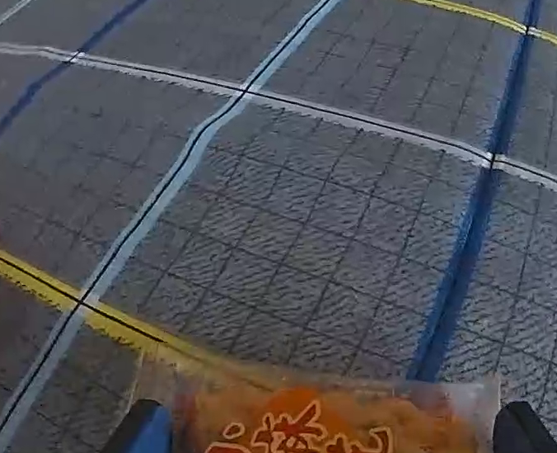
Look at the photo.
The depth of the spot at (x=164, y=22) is 249 mm.
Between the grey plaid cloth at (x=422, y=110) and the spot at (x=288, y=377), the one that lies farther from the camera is the grey plaid cloth at (x=422, y=110).
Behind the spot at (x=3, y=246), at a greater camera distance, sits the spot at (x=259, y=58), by 51 mm.
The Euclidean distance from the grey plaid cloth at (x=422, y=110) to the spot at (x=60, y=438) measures 175 mm.
